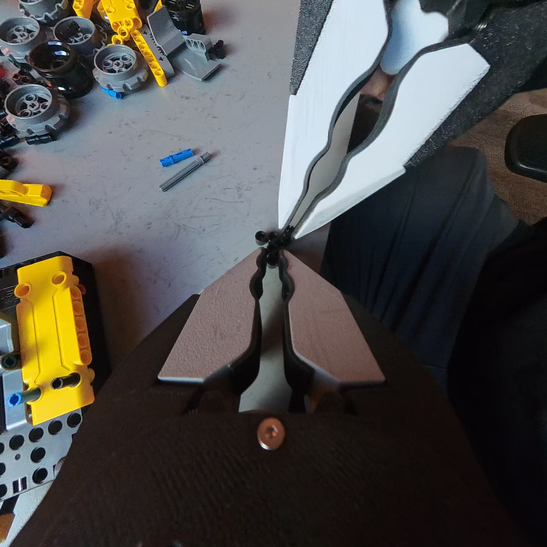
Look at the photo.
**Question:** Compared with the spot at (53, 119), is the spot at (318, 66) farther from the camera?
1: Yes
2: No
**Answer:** 2

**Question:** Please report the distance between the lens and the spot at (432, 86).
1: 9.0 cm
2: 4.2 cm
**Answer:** 1

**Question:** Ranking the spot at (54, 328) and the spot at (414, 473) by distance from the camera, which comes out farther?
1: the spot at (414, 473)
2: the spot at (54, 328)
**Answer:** 2

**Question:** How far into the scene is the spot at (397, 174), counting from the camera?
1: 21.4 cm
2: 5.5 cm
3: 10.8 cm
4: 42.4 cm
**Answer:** 3

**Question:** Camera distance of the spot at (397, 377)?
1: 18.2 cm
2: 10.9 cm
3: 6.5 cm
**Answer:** 3

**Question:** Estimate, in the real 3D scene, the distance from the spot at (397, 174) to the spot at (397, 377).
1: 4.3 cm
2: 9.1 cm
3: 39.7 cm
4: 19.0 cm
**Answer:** 2

